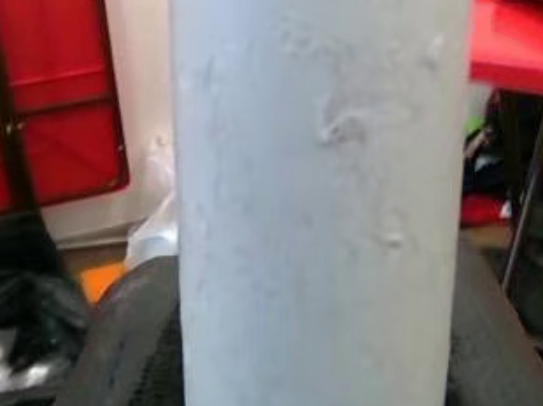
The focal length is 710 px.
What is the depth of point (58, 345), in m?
1.094
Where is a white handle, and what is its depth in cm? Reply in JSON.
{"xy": [324, 97], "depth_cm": 5.3}
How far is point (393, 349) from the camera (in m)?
0.059
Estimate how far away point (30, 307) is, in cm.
114.6
